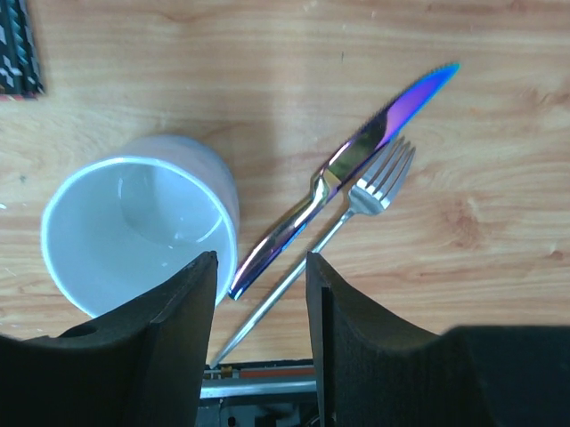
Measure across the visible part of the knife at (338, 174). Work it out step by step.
True size ≈ 2.0 cm
Endpoints: (325, 162), (346, 182)
Size in the image = √((346 - 325)² + (182 - 162)²) = 29 px
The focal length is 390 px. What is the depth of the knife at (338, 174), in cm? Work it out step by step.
Distance from the camera = focal length · true size / size in the image = 390 · 2.0 / 29 = 26.9 cm
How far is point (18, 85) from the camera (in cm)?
21.4
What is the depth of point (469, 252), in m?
0.29
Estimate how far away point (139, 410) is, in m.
0.07
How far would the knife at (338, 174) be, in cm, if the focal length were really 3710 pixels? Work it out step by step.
Distance from the camera = focal length · true size / size in the image = 3710 · 2.0 / 29 = 255.9 cm
